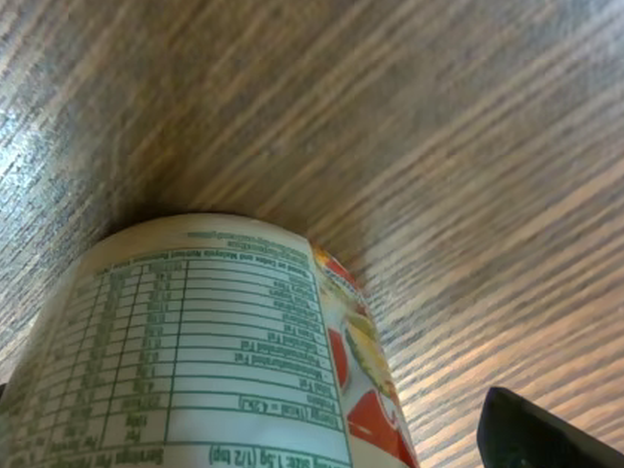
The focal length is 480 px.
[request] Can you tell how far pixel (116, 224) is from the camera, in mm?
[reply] 86mm.
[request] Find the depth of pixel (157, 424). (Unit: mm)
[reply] 55mm.
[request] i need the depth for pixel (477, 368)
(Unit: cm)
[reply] 12.4cm.
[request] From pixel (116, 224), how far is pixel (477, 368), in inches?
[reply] 3.6in.
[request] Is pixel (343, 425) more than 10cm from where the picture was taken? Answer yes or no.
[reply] No.
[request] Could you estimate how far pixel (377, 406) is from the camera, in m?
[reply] 0.073m.
